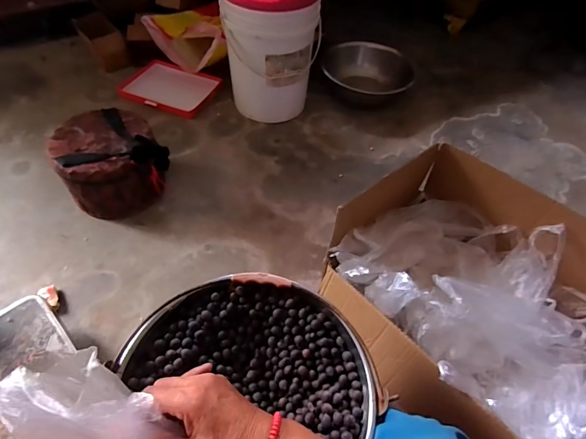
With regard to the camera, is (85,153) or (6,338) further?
(85,153)

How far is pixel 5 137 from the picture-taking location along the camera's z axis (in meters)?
1.171

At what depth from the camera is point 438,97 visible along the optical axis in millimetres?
1418

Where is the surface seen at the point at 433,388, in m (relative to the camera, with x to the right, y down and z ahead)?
(0.237, 0.285, 0.621)

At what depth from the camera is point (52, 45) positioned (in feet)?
4.685

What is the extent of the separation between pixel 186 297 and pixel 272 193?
581 millimetres

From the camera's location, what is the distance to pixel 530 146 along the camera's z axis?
1.350m

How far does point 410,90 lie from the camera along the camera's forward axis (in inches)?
52.60

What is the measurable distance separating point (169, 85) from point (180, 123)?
0.604ft

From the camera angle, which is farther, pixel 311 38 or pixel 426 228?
pixel 311 38

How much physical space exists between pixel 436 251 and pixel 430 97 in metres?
0.872

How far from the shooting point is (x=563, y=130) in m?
1.413

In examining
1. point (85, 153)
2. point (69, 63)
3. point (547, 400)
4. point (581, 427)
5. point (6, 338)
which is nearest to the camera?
point (581, 427)

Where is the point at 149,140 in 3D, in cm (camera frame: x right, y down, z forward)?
(-35.9, -19.9, 92.5)

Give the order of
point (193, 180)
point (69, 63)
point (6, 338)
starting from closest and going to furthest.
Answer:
point (6, 338)
point (193, 180)
point (69, 63)

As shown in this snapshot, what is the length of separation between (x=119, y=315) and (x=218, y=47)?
0.902m

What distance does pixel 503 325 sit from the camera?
63.8 cm

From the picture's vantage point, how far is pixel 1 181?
1055 mm

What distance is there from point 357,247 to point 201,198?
562mm

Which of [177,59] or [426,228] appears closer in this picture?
[426,228]

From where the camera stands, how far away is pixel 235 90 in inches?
49.52

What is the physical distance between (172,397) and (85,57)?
1489 millimetres

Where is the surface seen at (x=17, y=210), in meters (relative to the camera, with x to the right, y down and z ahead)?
(-0.733, -0.025, 0.982)
